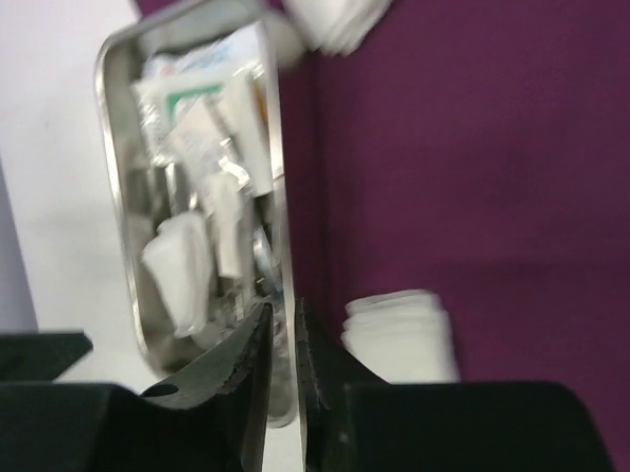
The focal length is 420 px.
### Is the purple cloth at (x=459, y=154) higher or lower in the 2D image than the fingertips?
higher

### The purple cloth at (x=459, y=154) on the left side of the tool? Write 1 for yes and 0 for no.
0

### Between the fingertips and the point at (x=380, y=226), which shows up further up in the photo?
the point at (x=380, y=226)

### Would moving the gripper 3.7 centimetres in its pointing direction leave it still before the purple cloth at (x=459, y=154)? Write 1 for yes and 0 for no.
1

